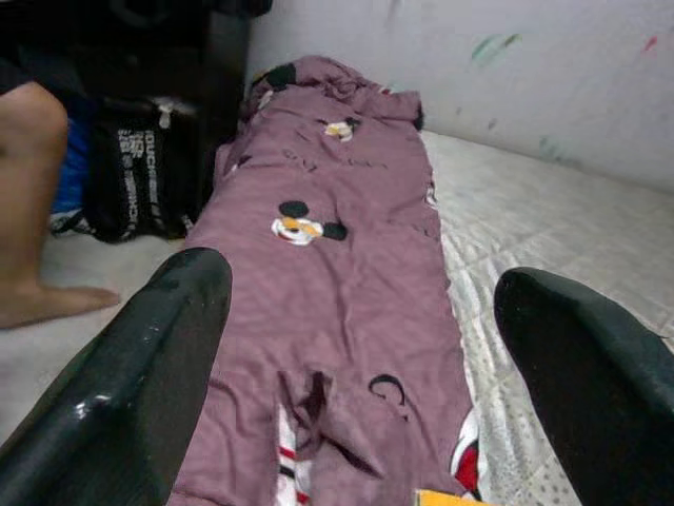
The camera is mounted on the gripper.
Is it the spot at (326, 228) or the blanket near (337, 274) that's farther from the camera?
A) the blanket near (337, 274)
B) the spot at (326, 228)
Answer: B
